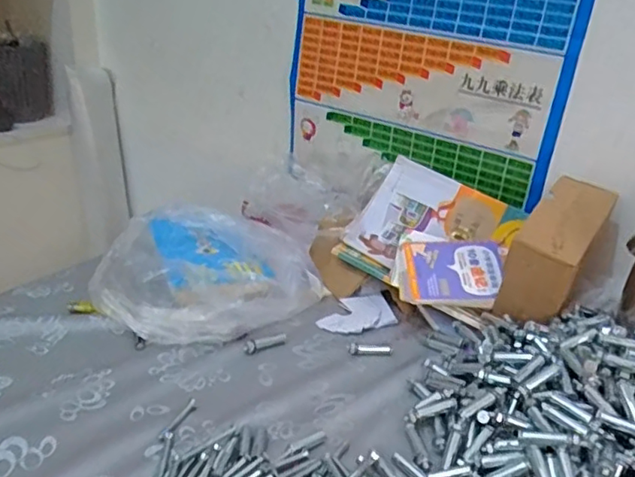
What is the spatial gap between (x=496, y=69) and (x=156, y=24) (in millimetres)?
872

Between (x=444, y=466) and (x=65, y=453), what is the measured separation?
1.137 ft

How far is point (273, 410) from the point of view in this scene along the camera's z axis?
59.4 centimetres

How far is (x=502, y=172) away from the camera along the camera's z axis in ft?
2.834

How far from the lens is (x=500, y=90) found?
2.700 ft

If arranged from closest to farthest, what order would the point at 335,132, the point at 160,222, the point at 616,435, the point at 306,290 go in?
the point at 616,435
the point at 306,290
the point at 160,222
the point at 335,132

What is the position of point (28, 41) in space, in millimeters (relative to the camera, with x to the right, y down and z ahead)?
(-681, -463, 1364)

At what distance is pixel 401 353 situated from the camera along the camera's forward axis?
69.2cm

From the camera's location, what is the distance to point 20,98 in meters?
1.431

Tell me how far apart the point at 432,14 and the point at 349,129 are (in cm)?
23.4

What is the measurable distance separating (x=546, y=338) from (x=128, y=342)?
0.471 metres

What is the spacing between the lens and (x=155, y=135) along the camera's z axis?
57.12 inches

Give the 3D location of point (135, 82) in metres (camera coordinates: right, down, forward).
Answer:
(-0.448, -0.384, 1.428)

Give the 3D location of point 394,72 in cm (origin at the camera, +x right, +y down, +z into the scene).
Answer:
(12.1, -26.1, 91.5)

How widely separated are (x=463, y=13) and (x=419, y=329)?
0.449m

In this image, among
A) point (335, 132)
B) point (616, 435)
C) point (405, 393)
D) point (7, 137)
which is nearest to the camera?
point (616, 435)

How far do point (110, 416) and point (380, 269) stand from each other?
38.1 centimetres

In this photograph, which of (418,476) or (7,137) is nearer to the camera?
(418,476)

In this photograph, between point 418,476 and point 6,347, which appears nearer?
point 418,476

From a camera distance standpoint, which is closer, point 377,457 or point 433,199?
point 377,457

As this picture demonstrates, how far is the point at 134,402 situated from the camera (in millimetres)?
590

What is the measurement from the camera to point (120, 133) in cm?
147.5

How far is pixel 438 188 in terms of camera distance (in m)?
0.861
